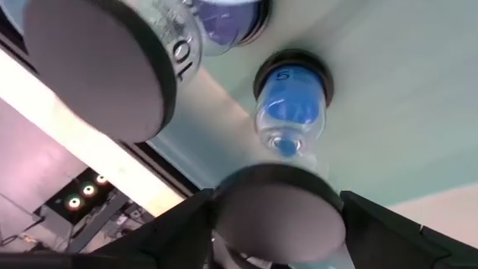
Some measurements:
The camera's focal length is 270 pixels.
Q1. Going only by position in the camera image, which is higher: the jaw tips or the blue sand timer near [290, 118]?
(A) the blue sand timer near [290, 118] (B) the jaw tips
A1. A

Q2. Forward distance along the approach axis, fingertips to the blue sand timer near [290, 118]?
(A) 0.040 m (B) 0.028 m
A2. B

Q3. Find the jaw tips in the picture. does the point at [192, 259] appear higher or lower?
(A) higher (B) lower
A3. B

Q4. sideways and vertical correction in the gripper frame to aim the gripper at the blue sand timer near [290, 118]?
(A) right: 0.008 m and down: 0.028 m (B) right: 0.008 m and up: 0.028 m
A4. B

